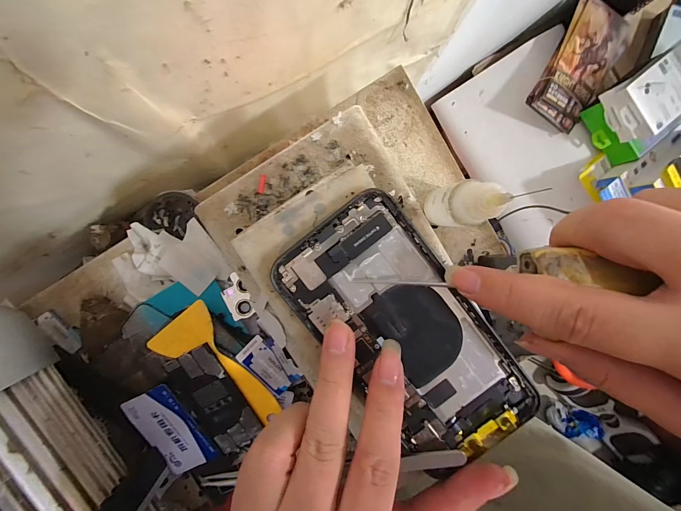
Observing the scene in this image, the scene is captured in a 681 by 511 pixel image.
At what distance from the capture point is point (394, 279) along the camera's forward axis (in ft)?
0.532

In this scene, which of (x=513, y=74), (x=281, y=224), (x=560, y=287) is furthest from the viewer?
(x=513, y=74)

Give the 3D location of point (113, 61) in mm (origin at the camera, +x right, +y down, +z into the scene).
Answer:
(-138, -118, 187)

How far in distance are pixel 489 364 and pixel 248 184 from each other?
0.186 metres

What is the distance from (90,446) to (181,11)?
30.7cm

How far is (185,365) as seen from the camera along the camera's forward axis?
26.0 cm

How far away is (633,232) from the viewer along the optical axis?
0.363ft

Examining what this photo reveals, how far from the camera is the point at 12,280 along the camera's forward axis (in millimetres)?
357

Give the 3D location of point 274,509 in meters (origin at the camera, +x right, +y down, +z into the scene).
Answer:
(-0.029, 0.112, 0.135)

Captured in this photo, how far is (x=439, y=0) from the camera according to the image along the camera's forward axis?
0.330m

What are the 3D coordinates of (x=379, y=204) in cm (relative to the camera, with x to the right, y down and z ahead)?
(2.0, -2.6, 15.6)

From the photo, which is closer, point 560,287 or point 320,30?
point 560,287

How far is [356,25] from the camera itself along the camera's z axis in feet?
0.949

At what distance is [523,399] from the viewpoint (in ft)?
0.549

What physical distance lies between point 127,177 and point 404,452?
0.346m

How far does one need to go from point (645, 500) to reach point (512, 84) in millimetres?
747

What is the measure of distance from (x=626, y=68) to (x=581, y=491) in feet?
3.037

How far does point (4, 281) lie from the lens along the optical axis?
0.347 meters

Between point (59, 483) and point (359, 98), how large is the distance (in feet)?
1.196

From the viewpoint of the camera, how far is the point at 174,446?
0.907ft

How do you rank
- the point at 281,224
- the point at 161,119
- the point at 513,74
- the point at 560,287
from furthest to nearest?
the point at 513,74
the point at 161,119
the point at 281,224
the point at 560,287

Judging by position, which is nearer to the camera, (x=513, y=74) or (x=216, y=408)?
(x=216, y=408)
